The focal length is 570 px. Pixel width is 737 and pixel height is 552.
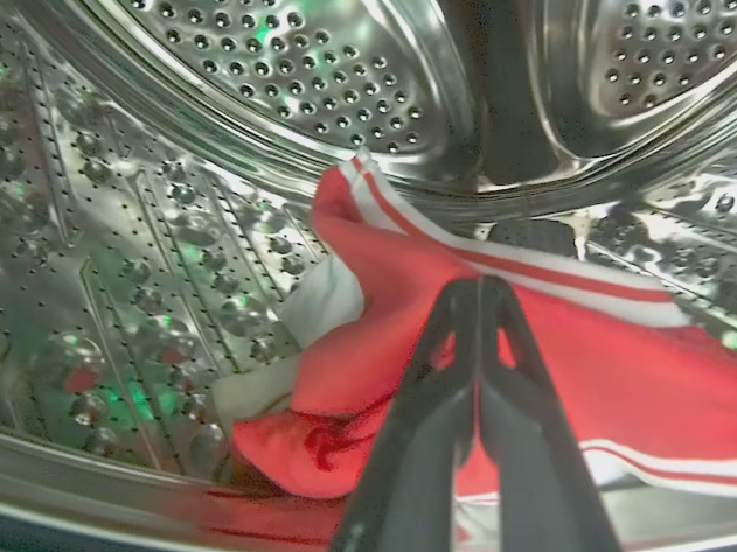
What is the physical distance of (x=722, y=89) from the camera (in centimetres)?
35.7

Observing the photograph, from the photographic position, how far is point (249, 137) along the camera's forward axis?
41.0 cm

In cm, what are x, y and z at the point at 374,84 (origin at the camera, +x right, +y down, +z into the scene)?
(0.4, -13.4, 40.6)

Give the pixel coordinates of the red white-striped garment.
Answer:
(666, 381)

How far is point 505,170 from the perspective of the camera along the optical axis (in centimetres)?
43.4

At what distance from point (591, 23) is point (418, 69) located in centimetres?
12.0

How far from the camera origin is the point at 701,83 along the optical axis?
0.363 metres

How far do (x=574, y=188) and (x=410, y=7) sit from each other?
174 mm

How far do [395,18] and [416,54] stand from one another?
0.027 metres

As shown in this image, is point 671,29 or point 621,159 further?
point 621,159

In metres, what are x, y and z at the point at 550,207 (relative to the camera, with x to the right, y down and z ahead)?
(0.135, -0.052, 0.416)

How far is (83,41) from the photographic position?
373mm

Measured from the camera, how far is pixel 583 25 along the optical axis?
354 mm

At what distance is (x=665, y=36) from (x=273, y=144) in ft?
0.911

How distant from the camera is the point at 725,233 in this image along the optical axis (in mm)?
315

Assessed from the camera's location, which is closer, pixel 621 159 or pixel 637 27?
pixel 637 27

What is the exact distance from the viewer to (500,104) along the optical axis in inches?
15.63
